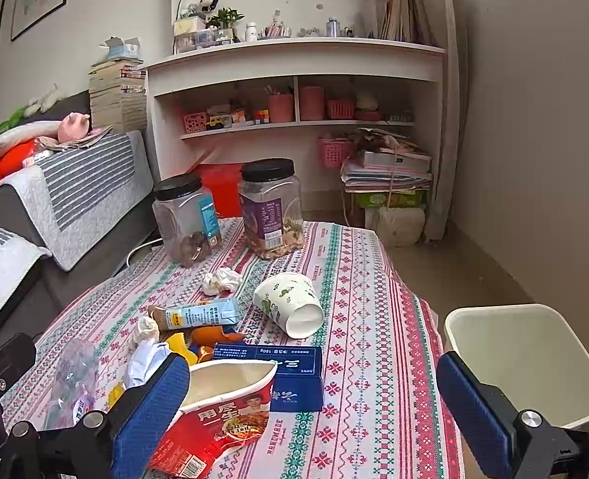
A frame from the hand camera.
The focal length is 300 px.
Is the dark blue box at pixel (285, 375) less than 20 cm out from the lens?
nope
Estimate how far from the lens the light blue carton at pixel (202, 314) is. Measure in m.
0.361 m
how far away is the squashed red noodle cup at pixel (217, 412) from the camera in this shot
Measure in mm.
210 mm
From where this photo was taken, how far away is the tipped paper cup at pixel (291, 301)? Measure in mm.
360 mm
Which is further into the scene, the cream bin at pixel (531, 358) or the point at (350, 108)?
the point at (350, 108)
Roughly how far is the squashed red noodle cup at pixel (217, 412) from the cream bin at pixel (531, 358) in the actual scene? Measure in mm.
499 mm
